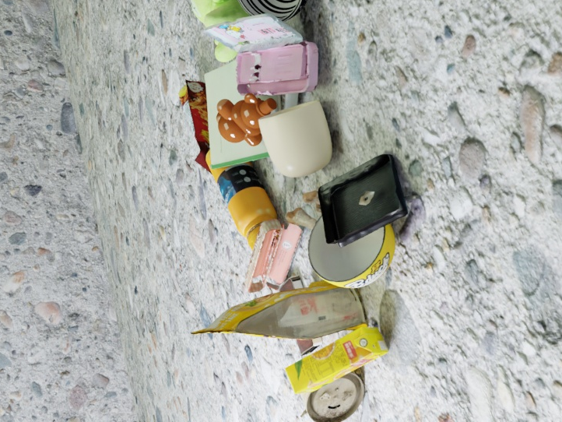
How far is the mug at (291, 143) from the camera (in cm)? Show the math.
Edge pixels: (285, 108), (306, 176)
Physical span ≈ 10.5 cm
Span in pixels = √((306 − 285)² + (176 − 108)²) = 71 px
Focal length ≈ 710 px
Depth = focal length × physical span / span in pixels = 710 × 10.5 / 71 = 105.0 cm
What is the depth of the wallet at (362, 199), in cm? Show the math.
Edge pixels: (322, 219), (400, 181)
Physical span ≈ 11.1 cm
Span in pixels = √((400 − 322)² + (219 − 181)²) = 87 px
Depth = focal length × physical span / span in pixels = 710 × 11.1 / 87 = 90.6 cm
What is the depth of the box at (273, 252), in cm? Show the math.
Edge pixels: (274, 222), (251, 293)
Physical span ≈ 12.7 cm
Span in pixels = √((274 − 251)² + (293 − 222)²) = 75 px
Depth = focal length × physical span / span in pixels = 710 × 12.7 / 75 = 120.2 cm
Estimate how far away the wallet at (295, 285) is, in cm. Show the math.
Edge pixels: (289, 276), (312, 350)
Physical span ≈ 13.3 cm
Span in pixels = √((312 − 289)² + (350 − 276)²) = 77 px
Depth = focal length × physical span / span in pixels = 710 × 13.3 / 77 = 122.6 cm
